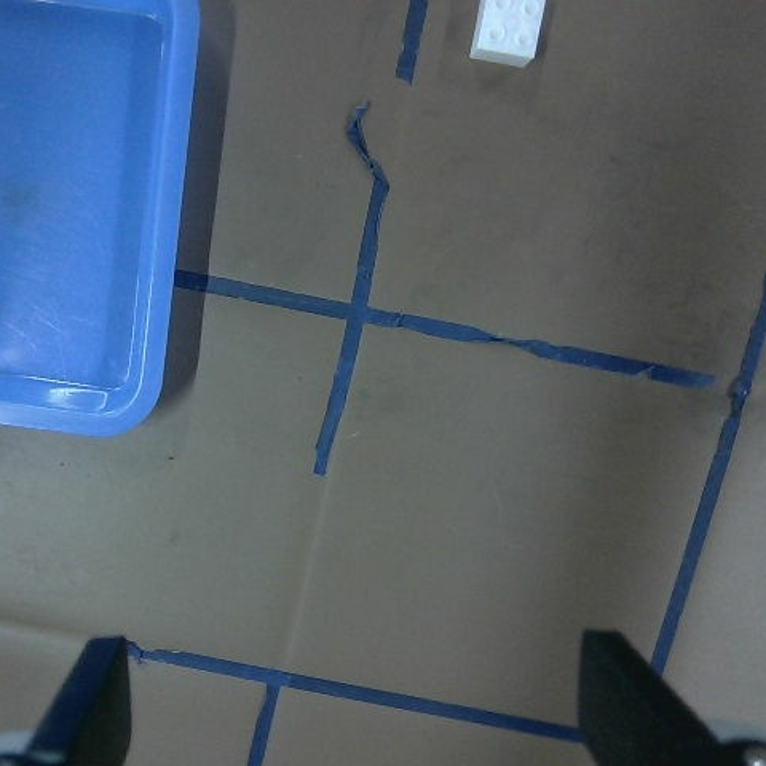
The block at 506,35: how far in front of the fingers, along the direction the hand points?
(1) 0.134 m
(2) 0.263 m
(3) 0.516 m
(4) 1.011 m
2
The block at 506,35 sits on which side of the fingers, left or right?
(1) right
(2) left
1
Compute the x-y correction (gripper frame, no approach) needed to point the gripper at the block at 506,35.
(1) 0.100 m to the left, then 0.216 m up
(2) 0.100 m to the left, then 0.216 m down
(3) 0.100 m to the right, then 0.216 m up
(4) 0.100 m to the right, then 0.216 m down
3
